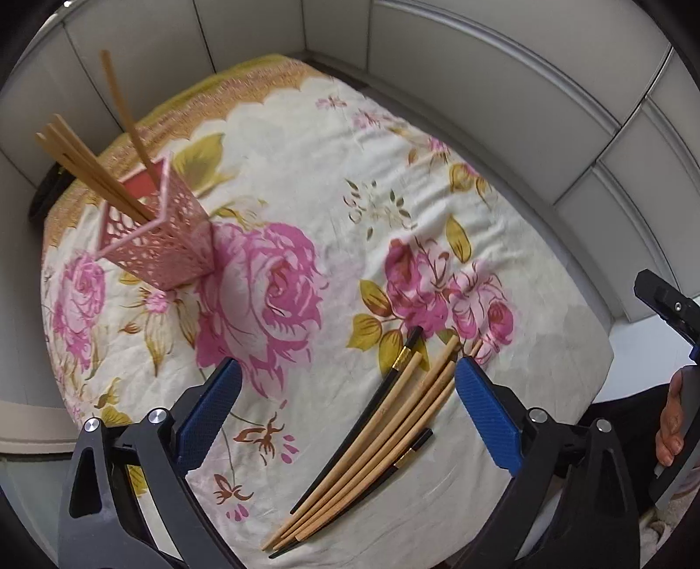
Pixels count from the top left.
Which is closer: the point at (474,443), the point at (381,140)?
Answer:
The point at (474,443)
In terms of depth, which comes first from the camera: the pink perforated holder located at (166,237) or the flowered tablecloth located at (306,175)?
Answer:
The pink perforated holder
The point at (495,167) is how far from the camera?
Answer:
About 0.648 metres
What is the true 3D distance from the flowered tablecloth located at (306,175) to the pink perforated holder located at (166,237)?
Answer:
About 0.165 metres
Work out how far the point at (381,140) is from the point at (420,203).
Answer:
About 0.103 metres
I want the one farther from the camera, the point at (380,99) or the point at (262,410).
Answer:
The point at (380,99)
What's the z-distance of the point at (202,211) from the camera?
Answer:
About 0.239 metres
